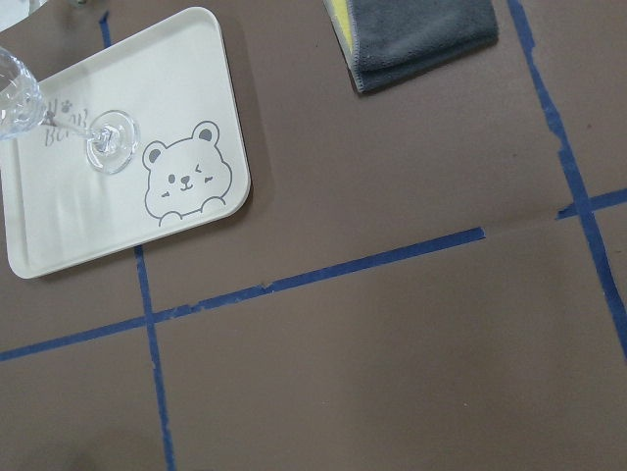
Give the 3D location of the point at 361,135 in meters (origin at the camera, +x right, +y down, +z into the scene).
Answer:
(0.042, -0.086, 0.399)

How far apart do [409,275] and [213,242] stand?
0.624 ft

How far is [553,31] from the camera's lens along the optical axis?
1.167 feet

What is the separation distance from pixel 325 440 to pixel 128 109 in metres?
0.39

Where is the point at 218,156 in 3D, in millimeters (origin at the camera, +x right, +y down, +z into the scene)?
(-94, -76, 444)

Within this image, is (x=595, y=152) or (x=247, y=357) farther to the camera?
(x=247, y=357)

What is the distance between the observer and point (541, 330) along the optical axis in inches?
13.19

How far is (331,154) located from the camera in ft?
1.33

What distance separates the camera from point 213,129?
1.478 feet

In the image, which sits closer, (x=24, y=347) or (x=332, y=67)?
(x=332, y=67)

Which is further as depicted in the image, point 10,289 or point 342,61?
point 10,289

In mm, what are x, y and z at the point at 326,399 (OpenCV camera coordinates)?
(10, 140, 383)

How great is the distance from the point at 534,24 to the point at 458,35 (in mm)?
60

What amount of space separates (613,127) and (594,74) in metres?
0.04

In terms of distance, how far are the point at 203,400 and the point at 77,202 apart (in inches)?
10.17

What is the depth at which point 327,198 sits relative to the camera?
403 mm

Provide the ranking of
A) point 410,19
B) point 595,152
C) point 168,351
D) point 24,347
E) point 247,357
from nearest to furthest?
1. point 595,152
2. point 410,19
3. point 247,357
4. point 168,351
5. point 24,347

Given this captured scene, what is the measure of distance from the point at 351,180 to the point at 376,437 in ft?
0.70

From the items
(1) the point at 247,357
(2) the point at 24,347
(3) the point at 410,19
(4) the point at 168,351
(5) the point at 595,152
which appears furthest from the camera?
(2) the point at 24,347

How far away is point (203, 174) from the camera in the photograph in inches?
17.62

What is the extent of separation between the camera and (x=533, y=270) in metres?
0.34

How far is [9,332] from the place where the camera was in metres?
0.51

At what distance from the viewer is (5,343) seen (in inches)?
20.25
